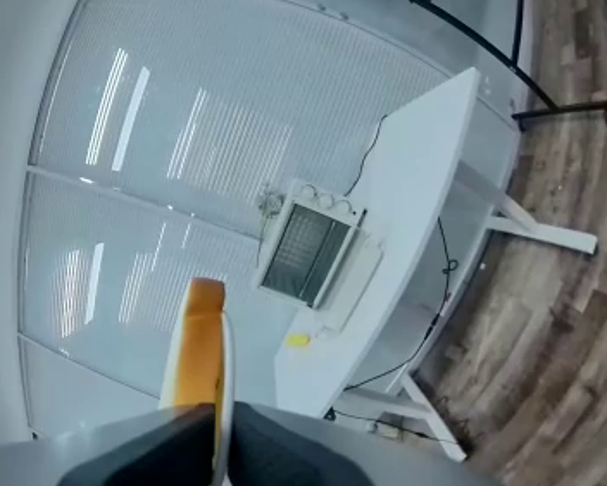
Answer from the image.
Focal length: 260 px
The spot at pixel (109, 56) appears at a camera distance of 90.9cm.
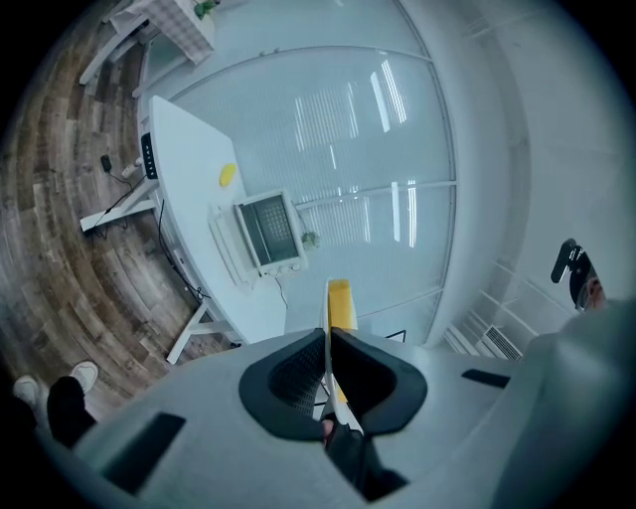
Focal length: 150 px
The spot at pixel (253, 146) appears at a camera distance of 75.0cm.
